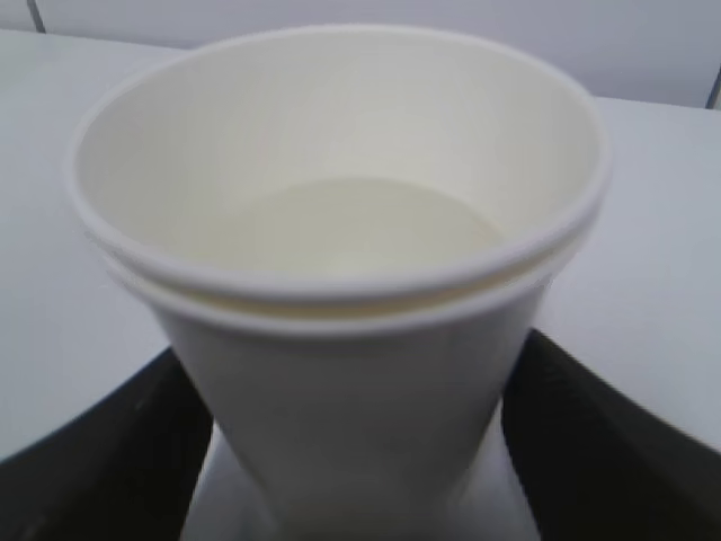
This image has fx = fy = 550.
At what distance from the camera does point x=151, y=62 appear in centimeters?
32.6
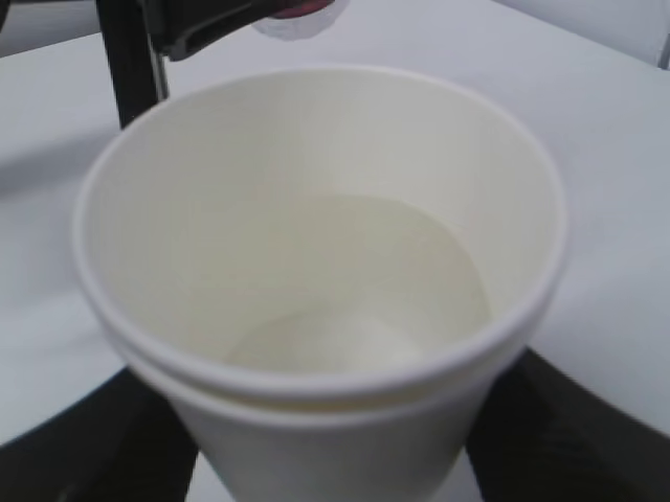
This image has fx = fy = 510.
At what distance from the camera does the cup at pixel x=315, y=263 appear in centimeters?
13.7
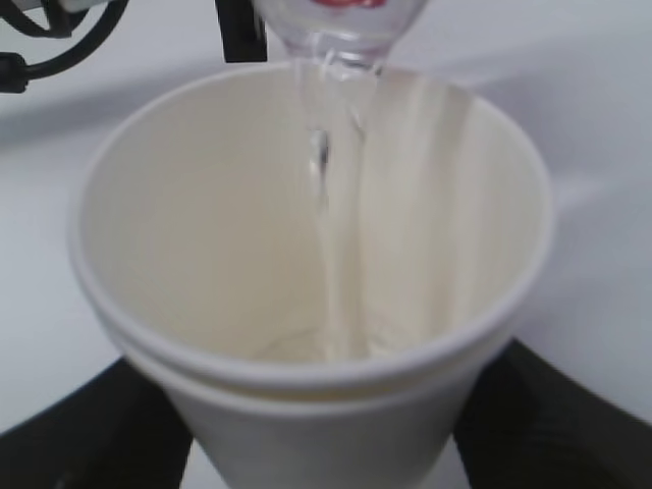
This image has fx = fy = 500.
At what distance from the camera does point x=157, y=386 appear in centimeters?
8.6
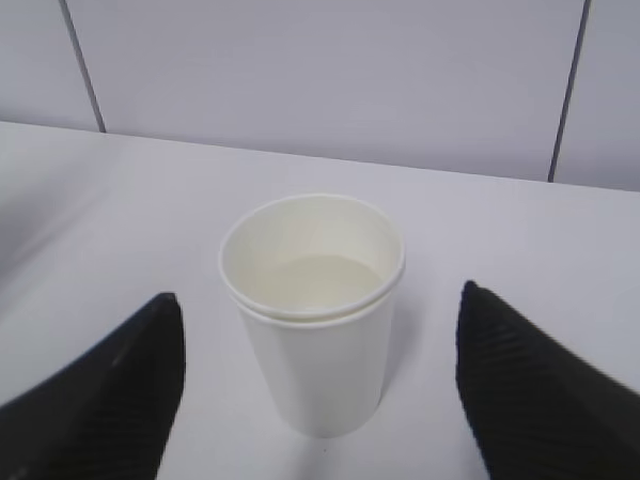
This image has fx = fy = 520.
At what distance from the camera does the cup at pixel x=313, y=342 appear in centimeters?
19.2
